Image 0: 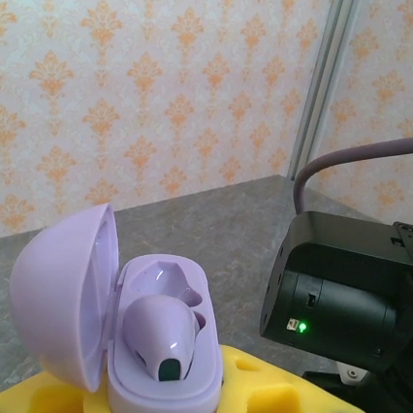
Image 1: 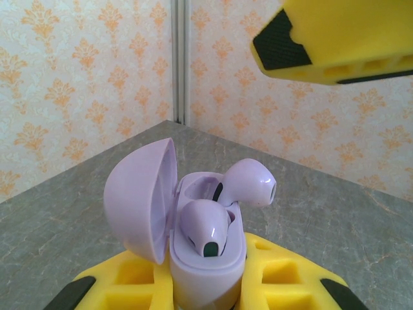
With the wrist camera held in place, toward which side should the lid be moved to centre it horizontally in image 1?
right
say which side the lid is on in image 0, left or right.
left
